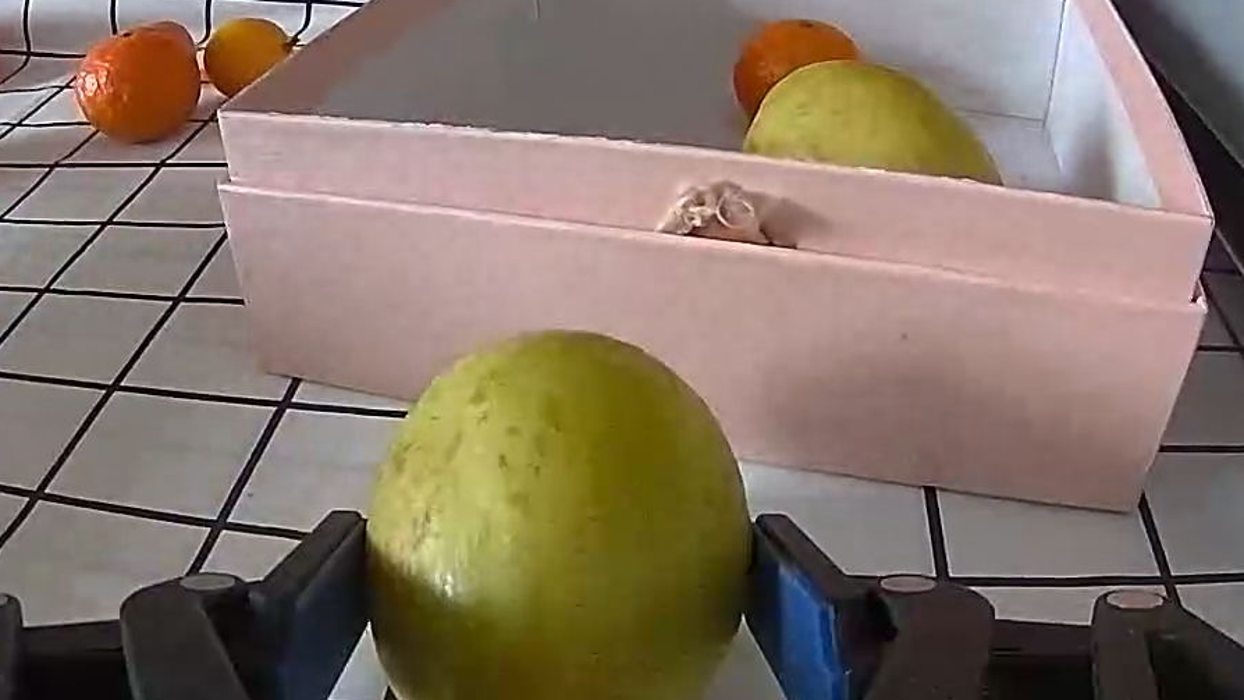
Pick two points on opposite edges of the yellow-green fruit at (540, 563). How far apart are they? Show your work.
True span ≈ 4.5 cm
Edge pixels: (373, 625), (741, 490)
Apparent span = √((741 − 373)² + (625 − 490)²) = 392 px
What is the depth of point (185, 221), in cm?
30.6
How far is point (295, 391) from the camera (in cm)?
23.3
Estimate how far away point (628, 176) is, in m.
0.18
